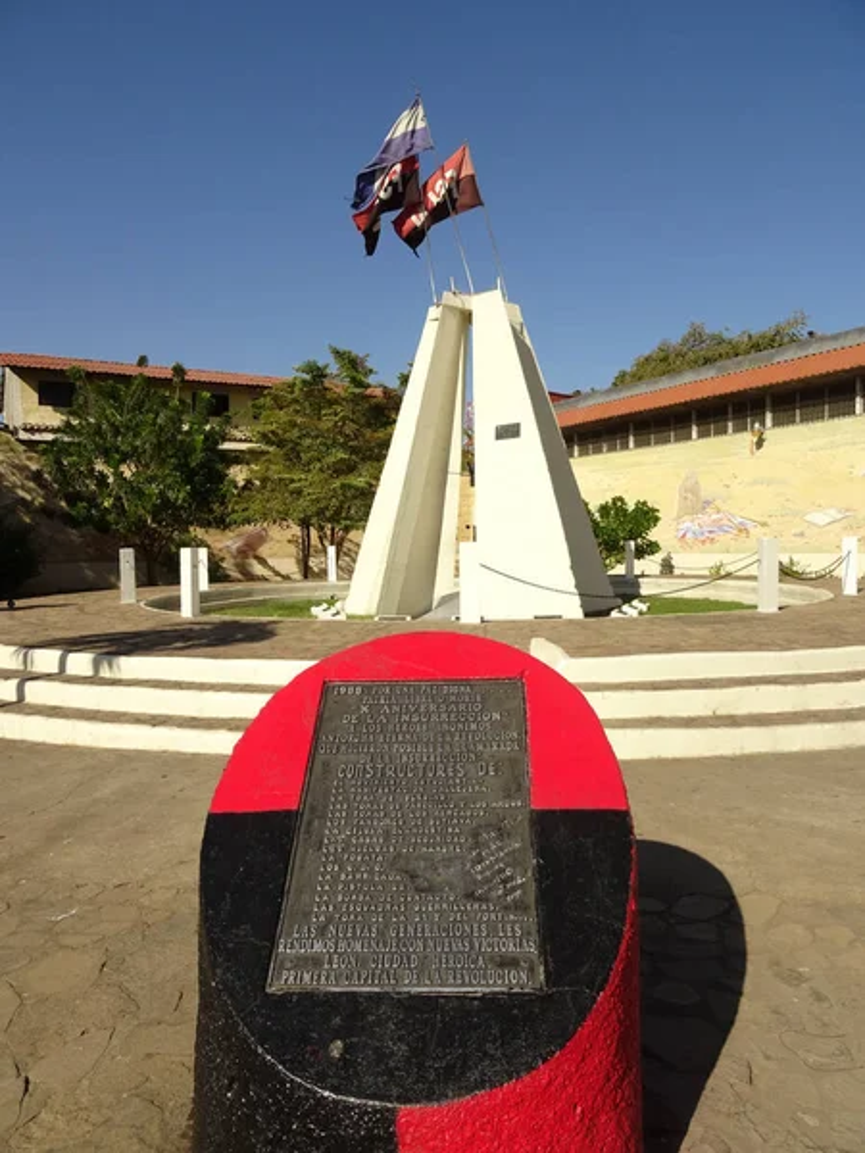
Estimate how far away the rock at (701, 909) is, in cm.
347.9
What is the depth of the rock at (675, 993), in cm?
285.0
